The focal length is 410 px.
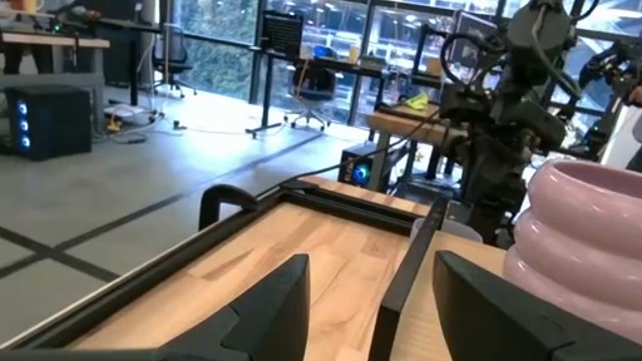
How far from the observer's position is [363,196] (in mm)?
875

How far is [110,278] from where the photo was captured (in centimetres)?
178.4

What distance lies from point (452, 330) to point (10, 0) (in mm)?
3596

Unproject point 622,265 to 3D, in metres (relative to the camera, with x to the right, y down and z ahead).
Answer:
(0.141, 0.039, 0.182)

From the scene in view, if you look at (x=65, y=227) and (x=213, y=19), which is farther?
(x=213, y=19)

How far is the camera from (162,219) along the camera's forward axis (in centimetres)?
237.6

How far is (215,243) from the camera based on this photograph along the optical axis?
1.919 feet

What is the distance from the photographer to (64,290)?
1.666 m

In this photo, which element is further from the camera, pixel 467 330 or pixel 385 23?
pixel 385 23

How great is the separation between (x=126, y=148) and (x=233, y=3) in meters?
2.460

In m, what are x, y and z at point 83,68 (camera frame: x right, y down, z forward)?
(-1.936, -0.912, 3.386)

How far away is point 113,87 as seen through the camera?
14.907 feet

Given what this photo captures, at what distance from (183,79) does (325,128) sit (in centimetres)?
201.9

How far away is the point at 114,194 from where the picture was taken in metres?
2.584

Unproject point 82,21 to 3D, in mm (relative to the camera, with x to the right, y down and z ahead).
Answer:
(-1870, -1239, 3268)

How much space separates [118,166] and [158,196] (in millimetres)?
629

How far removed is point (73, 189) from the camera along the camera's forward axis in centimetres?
255.0

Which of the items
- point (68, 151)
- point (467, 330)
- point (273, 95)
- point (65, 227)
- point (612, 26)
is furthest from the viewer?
point (273, 95)

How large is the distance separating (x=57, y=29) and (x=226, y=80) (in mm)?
2282

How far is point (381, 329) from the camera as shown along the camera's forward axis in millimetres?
202

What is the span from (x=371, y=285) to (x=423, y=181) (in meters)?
2.900

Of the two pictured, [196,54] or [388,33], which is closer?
[388,33]

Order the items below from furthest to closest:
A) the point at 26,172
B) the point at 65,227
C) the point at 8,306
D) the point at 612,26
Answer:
1. the point at 612,26
2. the point at 26,172
3. the point at 65,227
4. the point at 8,306
